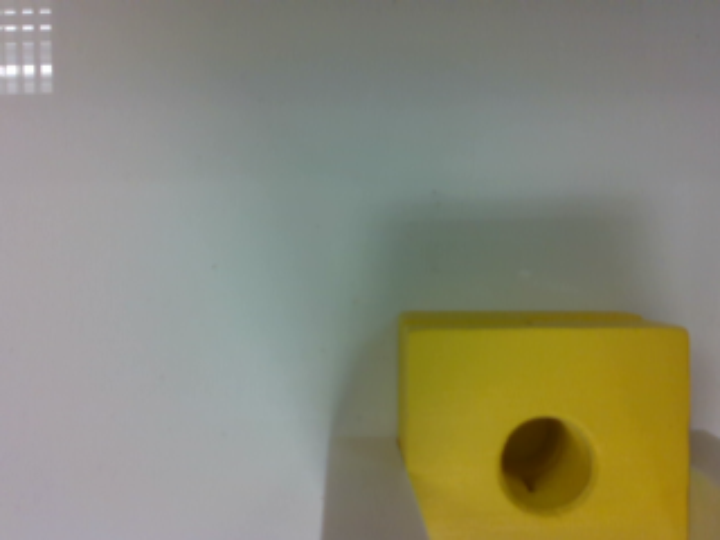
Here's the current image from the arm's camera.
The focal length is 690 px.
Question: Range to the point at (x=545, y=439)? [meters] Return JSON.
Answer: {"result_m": 0.141}

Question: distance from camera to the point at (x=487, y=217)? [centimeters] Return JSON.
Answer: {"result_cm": 15.0}

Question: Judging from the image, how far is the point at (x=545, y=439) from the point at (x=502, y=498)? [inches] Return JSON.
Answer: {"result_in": 1.0}

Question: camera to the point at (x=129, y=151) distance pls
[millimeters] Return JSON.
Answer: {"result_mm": 150}

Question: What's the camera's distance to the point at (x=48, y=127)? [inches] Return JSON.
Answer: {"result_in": 5.9}

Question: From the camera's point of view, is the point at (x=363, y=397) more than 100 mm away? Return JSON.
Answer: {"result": true}

